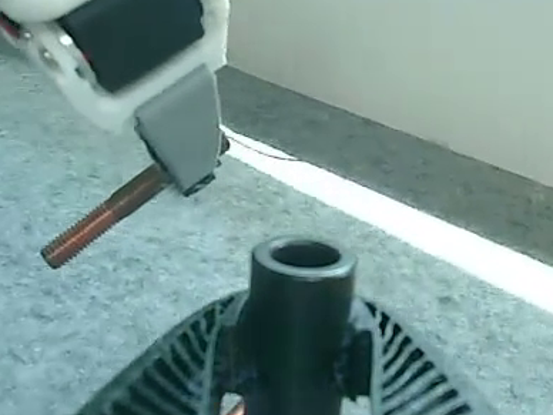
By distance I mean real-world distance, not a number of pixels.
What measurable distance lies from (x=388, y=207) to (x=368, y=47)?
0.514ft

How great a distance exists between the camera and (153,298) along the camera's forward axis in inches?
12.75

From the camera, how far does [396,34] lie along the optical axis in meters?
0.487

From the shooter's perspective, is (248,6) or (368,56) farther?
(248,6)

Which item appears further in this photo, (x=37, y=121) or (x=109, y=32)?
(x=37, y=121)

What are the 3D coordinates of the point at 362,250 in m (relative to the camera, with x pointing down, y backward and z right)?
(0.025, -0.374, 0.050)

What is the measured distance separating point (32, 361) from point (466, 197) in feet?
0.945

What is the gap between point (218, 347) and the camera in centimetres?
11.2

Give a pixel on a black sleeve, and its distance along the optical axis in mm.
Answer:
(295,335), 112 mm

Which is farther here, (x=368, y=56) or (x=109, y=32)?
(x=368, y=56)

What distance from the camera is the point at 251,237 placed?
373 mm

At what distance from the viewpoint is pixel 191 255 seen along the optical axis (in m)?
0.353

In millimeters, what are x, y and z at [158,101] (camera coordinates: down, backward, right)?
(-26, -162, -29)

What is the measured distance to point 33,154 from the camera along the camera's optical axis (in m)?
0.428

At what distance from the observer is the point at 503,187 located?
1.488 ft

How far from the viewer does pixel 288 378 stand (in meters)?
0.116

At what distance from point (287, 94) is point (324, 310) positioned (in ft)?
1.495

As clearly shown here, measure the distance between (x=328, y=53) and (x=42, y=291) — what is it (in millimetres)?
310
